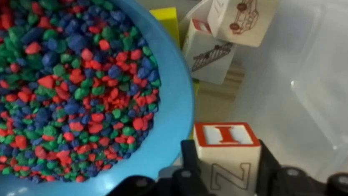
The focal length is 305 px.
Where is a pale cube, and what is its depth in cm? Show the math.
Position in the image: (229, 175)
Edges: (199, 161), (259, 161)
Apparent size = 259 − 199 = 60 px
Actual size ≈ 2.9 cm
Depth = focal length × actual size ÷ apparent size = 305 × 2.9 ÷ 60 = 14.7 cm
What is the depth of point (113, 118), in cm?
19.1
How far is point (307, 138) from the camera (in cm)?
31.3
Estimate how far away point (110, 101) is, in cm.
18.4
